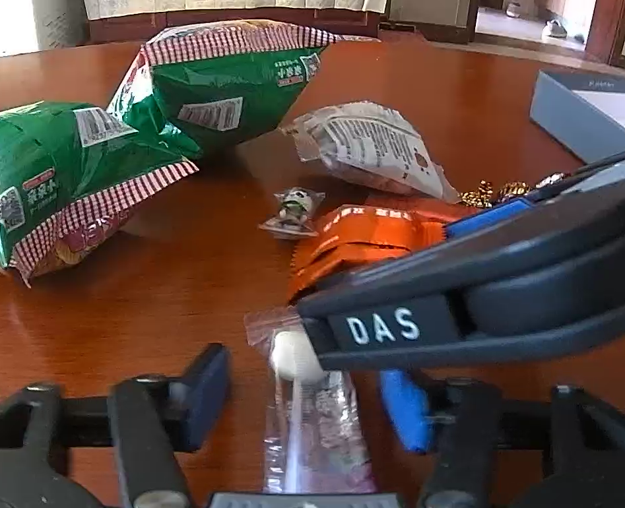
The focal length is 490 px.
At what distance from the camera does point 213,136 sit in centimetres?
23.7

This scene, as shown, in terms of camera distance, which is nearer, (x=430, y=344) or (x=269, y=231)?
(x=430, y=344)

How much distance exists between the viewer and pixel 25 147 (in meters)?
0.17

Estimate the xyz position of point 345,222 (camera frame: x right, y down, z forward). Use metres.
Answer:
(0.014, -0.013, 0.204)

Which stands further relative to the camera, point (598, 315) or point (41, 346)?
point (41, 346)

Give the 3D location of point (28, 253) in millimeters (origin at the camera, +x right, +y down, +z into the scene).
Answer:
(-107, 0, 164)

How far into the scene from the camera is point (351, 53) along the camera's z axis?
0.47 metres

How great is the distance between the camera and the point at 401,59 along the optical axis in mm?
463

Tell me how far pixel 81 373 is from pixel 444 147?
0.857 ft

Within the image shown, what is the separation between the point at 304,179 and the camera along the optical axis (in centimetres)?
27.9

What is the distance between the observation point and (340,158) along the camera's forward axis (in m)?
0.24

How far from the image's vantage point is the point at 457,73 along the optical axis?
0.44 metres

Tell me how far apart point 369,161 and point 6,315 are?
18.5 cm

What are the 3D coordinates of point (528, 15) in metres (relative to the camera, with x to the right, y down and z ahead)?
(1.667, -1.825, 3.222)

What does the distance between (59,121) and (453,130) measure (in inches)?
10.49

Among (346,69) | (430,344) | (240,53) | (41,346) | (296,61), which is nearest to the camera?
(430,344)

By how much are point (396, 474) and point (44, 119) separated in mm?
192

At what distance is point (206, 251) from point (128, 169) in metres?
0.05

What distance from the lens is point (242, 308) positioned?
20.0 cm

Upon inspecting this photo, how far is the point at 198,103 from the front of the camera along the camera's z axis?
0.706 ft

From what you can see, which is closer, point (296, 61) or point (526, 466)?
point (526, 466)

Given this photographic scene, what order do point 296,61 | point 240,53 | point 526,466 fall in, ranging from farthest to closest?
point 296,61
point 240,53
point 526,466

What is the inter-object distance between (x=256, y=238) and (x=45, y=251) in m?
0.10
